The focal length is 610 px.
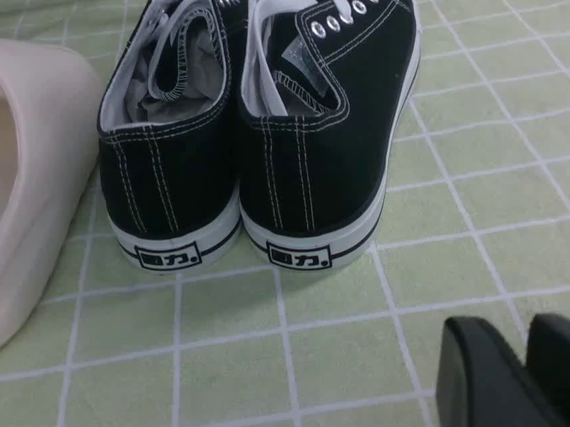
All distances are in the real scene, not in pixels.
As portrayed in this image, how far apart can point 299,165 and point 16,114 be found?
15.6 cm

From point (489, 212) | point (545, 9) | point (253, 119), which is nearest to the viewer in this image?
point (253, 119)

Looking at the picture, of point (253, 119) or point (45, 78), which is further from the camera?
point (45, 78)

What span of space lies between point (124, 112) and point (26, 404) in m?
0.144

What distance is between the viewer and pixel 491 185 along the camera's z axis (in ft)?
1.062

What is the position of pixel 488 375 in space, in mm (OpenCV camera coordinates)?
(31, 25, 95)

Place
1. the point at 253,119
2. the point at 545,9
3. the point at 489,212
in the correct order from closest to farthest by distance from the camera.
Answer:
1. the point at 253,119
2. the point at 489,212
3. the point at 545,9

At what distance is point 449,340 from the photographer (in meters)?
0.115

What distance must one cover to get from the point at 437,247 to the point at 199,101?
143 millimetres

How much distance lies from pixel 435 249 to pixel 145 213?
0.456ft

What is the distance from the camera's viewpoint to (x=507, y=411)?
85 millimetres

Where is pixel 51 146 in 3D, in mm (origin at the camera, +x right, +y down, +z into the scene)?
(-126, -36, 323)

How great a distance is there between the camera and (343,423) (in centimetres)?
24.0

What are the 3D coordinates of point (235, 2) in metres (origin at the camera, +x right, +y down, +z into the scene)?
(-0.024, -0.104, 0.298)

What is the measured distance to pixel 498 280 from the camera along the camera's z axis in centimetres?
28.1

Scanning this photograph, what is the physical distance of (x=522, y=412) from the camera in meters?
0.085

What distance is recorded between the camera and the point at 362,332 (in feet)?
0.881

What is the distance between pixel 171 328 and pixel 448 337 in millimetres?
189

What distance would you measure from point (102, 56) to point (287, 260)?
10.68 inches

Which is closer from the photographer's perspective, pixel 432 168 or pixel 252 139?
pixel 252 139

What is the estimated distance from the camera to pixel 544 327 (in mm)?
117

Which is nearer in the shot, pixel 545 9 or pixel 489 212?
pixel 489 212

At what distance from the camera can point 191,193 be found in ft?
0.902
